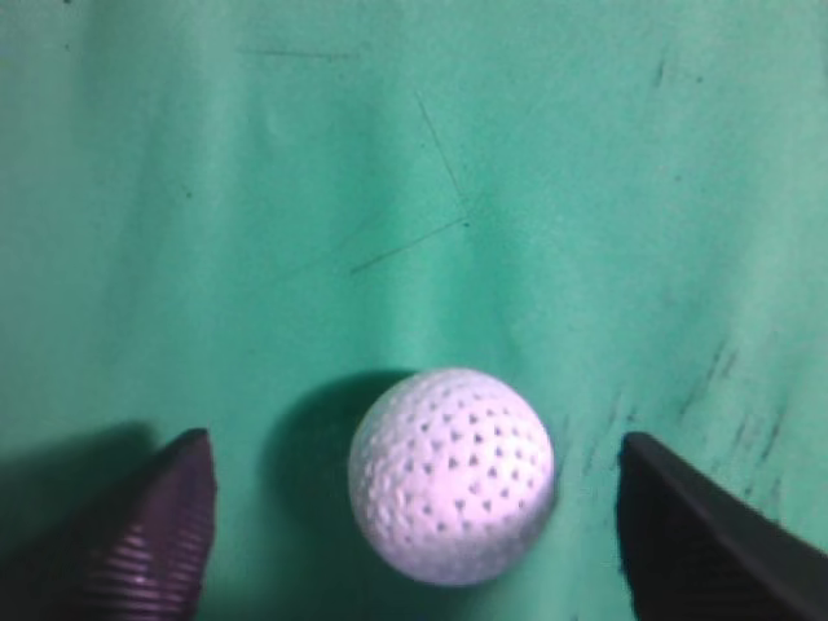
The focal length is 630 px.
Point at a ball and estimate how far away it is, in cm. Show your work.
Location: (452, 475)
Opposite edges: (450, 368), (450, 586)
Apparent size = 586 - 368 = 218 px
Physical size ≈ 4.0 cm
Depth = focal length * physical size / apparent size = 630 * 4.0 / 218 = 11.6 cm
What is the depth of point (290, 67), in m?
0.147
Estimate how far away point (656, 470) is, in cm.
10.1
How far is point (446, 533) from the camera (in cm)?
11.1
